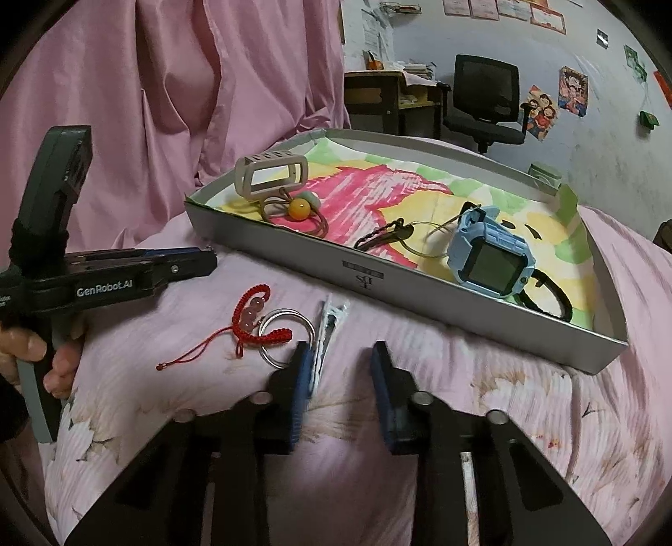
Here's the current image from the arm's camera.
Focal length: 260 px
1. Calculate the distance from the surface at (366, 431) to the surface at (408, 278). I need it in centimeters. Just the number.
7.3
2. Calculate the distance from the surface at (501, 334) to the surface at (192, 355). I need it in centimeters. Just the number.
15.9
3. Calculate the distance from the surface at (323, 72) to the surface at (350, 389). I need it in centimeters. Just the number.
97.4
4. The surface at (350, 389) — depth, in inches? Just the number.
4.1
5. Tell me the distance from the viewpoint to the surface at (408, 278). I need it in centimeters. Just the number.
12.3
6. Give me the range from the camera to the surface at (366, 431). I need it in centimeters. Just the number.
9.0
